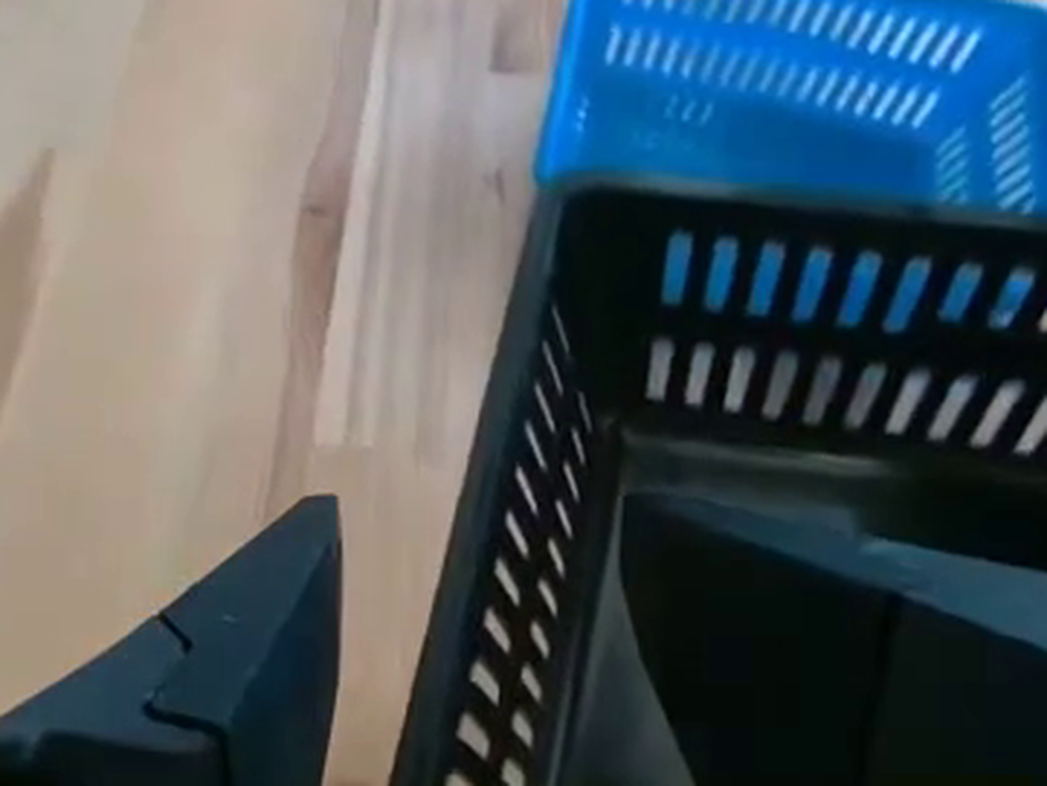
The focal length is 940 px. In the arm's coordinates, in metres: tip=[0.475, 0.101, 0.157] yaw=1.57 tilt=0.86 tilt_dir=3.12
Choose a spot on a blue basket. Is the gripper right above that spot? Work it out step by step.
Blue basket: pixel (767, 68)
Going straight down, the gripper lands at: (427, 727)
Gap right in the image ≈ 0.120 m
Gap up in the image ≈ 0.218 m
Image right, in the arm's axes = (cos(yaw), sin(yaw)) = (cos(1.57), sin(1.57)) = (0.001, 1.000)
Image up, in the arm's axes = (-sin(yaw), cos(yaw)) = (-1.000, 0.001)
Move = gap right * image right + gap up * image up = 0.120 * (0.001, 1.000) + 0.218 * (-1.000, 0.001) = (-0.218, 0.120) m
Target = tip + move = (0.475, 0.101) + (-0.218, 0.120) = (0.257, 0.221) m
Distance to move = sqrt((-0.218)^2 + 0.120^2) = 0.249 m
Lined up (within 0.02 m)? 0.249 >= 0.02, so no
